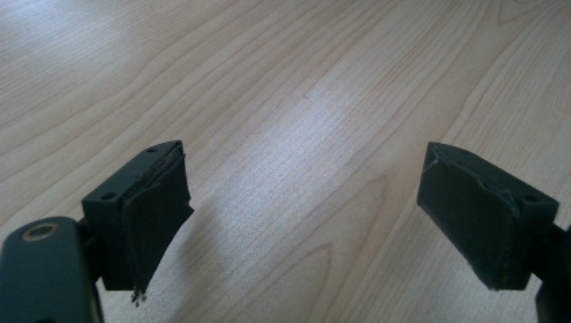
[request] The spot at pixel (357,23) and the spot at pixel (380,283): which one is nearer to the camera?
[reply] the spot at pixel (380,283)
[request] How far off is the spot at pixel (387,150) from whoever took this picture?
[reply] I'd estimate 137 millimetres.
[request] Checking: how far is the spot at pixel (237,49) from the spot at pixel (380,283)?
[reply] About 134 millimetres apart.
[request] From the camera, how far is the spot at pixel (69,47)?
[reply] About 155 millimetres.
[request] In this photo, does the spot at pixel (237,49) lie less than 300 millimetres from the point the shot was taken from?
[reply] Yes
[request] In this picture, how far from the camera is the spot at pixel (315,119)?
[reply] The depth is 142 millimetres.
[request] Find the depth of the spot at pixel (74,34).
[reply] The camera is 159 millimetres from the spot at pixel (74,34).
